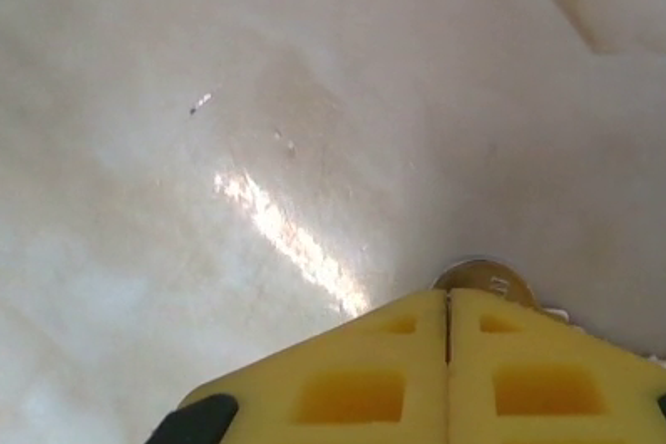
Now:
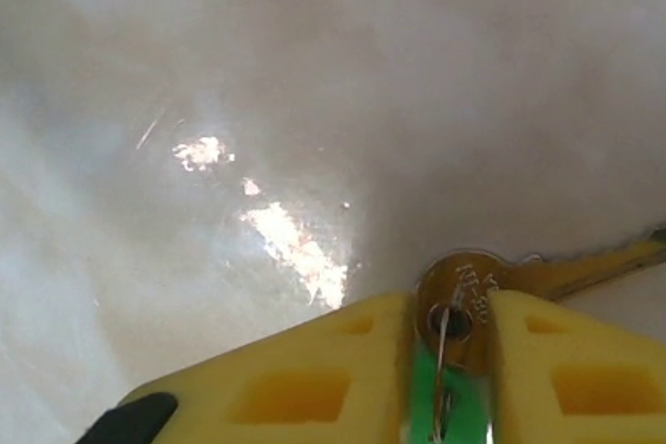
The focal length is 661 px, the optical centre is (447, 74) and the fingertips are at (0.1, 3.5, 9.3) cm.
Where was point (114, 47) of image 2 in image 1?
[138, 202]
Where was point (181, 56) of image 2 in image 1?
[202, 212]
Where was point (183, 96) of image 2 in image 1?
[204, 251]
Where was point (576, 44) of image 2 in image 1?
[582, 214]
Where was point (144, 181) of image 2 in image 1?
[168, 330]
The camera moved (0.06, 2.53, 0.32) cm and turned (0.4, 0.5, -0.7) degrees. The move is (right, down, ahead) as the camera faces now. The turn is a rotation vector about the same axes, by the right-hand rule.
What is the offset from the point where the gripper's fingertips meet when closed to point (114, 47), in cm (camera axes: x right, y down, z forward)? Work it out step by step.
Match in image 1: (138, 202)
Lens distortion: small
Corrected for the turn = (138, 202) rotated by (-0.4, -0.5, 0.7) degrees = (129, 203)
Parallax in y = 203 − 47 = 156 px
Pixels from centre = 203 − 74 = 129 px
Depth = (focal length × move down − pixels from centre × move ahead) / parallax = (661 × 2.53 − 129 × 0.32) / 156 = (1672.33 − 41.28) / 156 = 1631.05 / 156 = 10.5 cm
Right of the camera = (x − centre x) × depth / focal length = (114 − 447) × 10.5 / 661 = -5.3 cm
Down from the camera = (y − centre y) × depth / focal length = (47 − 74) × 10.5 / 661 = -0.4 cm
Offset = (right, down, depth) − fingertips = (-5.3, -0.4, 10.5) − (0.1, 3.5, 9.3) = (-5.4, -3.9, 1.2) cm
If I closed now, would that point be between the fingertips? no
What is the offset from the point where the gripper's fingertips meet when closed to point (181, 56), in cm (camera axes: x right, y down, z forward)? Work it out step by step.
Match in image 1: (202, 212)
Lens distortion: small
Corrected for the turn = (202, 212) rotated by (-0.4, -0.5, 0.7) degrees = (193, 214)
Parallax in y = 214 − 56 = 158 px
Pixels from centre = 214 − 74 = 140 px
Depth = (focal length × move down − pixels from centre × move ahead) / parallax = (661 × 2.53 − 140 × 0.32) / 158 = (1672.33 − 44.8) / 158 = 1627.53 / 158 = 10.3 cm
Right of the camera = (x − centre x) × depth / focal length = (181 − 447) × 10.3 / 661 = -4.1 cm
Down from the camera = (y − centre y) × depth / focal length = (56 − 74) × 10.3 / 661 = -0.3 cm
Offset = (right, down, depth) − fingertips = (-4.1, -0.3, 10.3) − (0.1, 3.5, 9.3) = (-4.2, -3.8, 1.0) cm
If I closed now, would that point be between the fingertips? no
